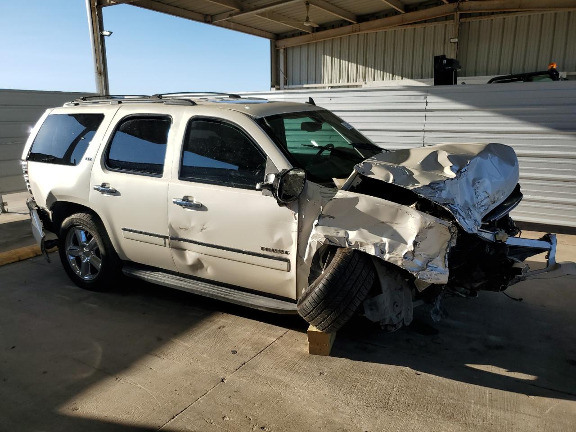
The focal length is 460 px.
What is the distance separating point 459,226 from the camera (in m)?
2.94

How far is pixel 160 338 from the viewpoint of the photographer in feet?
12.6

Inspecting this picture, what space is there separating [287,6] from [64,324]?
38.2 feet

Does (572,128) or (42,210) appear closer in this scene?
(42,210)

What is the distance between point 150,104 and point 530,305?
162 inches

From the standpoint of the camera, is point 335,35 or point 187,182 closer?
point 187,182

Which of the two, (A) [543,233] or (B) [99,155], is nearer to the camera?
(B) [99,155]

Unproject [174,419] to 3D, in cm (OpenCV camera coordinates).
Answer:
(-70, 126, 282)

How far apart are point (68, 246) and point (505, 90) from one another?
6.52m

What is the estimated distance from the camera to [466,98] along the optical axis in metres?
7.36

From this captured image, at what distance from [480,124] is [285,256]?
5339mm

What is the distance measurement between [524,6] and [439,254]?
10.6 m

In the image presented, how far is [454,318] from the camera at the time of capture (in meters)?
4.11

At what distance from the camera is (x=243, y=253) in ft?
11.8

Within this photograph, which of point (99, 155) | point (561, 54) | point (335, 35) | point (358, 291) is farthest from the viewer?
point (335, 35)

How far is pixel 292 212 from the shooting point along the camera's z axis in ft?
10.9

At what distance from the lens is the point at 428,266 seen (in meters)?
2.84

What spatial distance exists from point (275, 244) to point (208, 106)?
1407 mm

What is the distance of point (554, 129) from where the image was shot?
6.83 meters

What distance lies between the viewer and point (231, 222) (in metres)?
3.60

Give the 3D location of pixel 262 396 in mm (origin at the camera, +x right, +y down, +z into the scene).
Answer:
(-171, 1192, 3020)

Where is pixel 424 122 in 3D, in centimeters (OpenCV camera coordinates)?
(232, -159, 779)

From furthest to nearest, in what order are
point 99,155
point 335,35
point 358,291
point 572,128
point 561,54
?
point 335,35 → point 561,54 → point 572,128 → point 99,155 → point 358,291
